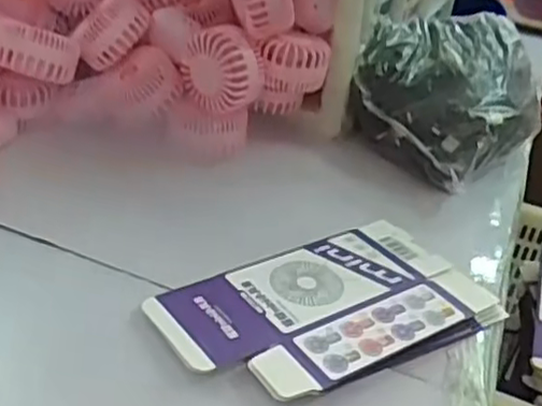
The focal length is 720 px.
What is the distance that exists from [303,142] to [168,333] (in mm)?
336

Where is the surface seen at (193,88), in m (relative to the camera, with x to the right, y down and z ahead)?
(-0.068, -0.100, 0.620)

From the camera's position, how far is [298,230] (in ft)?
2.098

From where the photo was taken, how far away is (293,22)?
0.601 metres

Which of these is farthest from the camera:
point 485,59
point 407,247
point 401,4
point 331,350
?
point 401,4

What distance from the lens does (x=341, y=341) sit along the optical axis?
455 mm

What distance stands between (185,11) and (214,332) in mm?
316

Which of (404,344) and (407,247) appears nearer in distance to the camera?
(404,344)

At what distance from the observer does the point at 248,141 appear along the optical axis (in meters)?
0.647

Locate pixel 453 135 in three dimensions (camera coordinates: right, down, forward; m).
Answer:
(0.157, -0.058, 0.623)

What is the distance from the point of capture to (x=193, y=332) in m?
0.447

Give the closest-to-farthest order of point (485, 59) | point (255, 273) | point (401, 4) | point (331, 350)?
point (331, 350)
point (255, 273)
point (485, 59)
point (401, 4)

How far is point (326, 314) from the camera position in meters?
0.477

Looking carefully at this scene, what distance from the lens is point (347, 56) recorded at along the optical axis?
684 millimetres

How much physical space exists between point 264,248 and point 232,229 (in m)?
0.041

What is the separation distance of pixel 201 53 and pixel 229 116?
6.0 cm

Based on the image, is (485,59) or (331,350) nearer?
(331,350)

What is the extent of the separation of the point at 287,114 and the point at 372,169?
0.325 feet

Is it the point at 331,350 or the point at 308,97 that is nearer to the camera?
the point at 331,350

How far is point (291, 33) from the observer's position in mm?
615

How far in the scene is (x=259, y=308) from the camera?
0.474 metres

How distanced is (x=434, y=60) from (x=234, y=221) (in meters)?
0.245

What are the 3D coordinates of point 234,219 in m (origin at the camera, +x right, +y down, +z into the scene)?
(-0.031, 0.015, 0.622)
